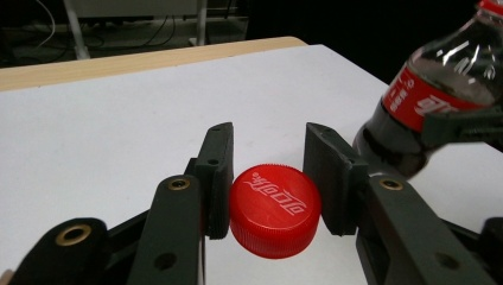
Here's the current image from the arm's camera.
If the image were displayed upside down on a monitor, which of the bottle at (447, 80) or the red cap at (274, 196) would a viewer see further down the screen? Format: JSON
=> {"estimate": "the bottle"}
If x-coordinates increased from the right edge toward the left edge, would the bottle at (447, 80) have a lower x-coordinate than the red cap at (274, 196)? Format: JSON
=> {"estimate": "yes"}
If the image were flipped left-to-right, on which side of the bottle at (447, 80) would the red cap at (274, 196) be, left or right? Format: JSON
=> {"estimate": "right"}
